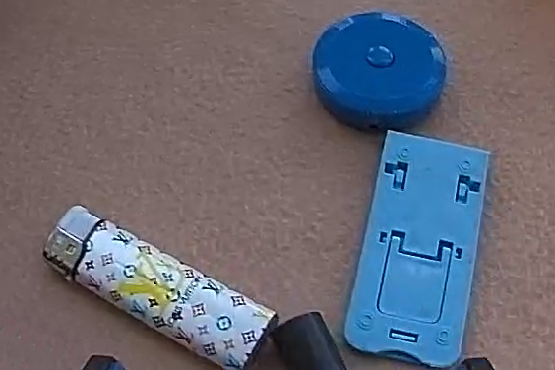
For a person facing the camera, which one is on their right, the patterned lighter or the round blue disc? the patterned lighter
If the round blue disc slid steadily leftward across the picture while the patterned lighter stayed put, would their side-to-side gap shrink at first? yes
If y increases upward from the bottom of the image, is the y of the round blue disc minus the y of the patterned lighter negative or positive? positive
